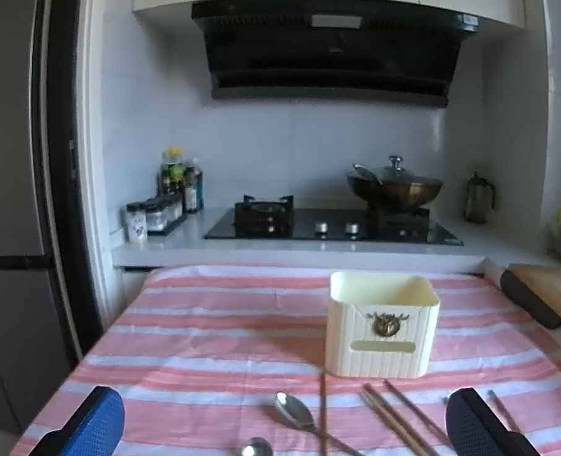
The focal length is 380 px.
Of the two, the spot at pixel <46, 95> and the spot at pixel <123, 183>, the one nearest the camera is the spot at pixel <46, 95>.
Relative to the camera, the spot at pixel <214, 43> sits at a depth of 1.217 metres.
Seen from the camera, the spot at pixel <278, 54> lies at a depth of 1.254 metres.
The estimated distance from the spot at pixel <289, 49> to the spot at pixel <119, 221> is 0.800 metres.
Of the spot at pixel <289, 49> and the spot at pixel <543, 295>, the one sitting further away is the spot at pixel <289, 49>.
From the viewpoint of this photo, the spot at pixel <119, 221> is 1.054 metres away.
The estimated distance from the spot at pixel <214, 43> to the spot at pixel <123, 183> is 0.578 metres.
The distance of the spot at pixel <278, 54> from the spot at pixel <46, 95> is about 0.772 metres.
